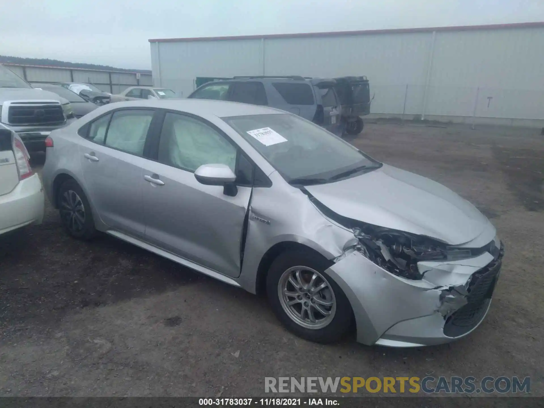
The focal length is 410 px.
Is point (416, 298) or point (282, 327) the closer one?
point (416, 298)

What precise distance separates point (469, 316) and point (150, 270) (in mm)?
2796

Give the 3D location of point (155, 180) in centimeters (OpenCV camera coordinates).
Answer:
(-101, -20, 360)

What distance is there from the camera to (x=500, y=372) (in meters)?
2.76

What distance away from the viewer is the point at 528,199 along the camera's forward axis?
679 centimetres

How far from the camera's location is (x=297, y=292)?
2953mm

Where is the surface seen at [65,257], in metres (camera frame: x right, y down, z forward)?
(-2.09, 0.55, 4.20)

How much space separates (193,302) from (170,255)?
1.64 ft

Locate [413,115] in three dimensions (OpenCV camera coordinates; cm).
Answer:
(707, -443, 2064)

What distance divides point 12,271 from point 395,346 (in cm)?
348

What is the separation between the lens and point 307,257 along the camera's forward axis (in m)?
2.79

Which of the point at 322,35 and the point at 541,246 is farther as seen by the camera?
the point at 322,35

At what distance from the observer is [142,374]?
2637 millimetres

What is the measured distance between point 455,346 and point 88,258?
136 inches

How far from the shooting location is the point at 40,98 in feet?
26.8

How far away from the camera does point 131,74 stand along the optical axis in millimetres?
30297

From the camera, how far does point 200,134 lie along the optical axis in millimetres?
3555

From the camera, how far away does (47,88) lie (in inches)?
467

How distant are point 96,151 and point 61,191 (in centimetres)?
81

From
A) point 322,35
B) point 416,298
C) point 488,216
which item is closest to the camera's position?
point 416,298

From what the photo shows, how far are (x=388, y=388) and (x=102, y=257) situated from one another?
9.91 feet

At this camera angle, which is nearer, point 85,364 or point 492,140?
point 85,364

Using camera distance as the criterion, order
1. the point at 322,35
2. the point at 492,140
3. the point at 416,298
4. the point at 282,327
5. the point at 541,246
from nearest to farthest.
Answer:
the point at 416,298, the point at 282,327, the point at 541,246, the point at 492,140, the point at 322,35
